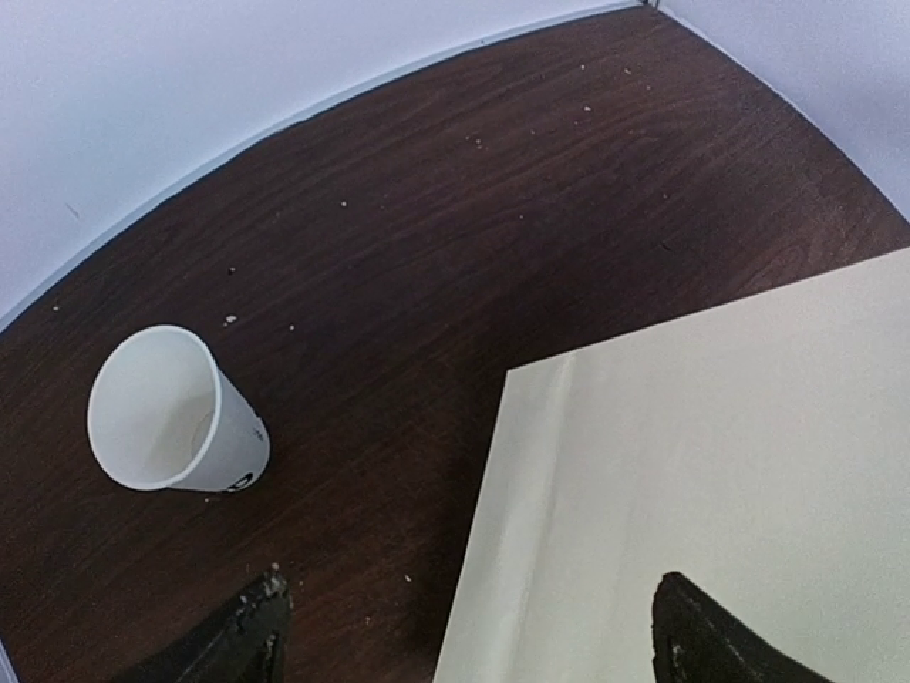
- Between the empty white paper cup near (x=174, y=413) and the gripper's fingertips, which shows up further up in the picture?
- The empty white paper cup near (x=174, y=413) is further up in the picture.
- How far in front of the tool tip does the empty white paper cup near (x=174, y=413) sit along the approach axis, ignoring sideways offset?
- Close to 169 mm.
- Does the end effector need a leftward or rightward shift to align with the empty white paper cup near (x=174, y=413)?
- The empty white paper cup near (x=174, y=413)? left.
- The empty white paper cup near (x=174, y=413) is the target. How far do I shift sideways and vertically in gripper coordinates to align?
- Go 196 mm left and 60 mm down.
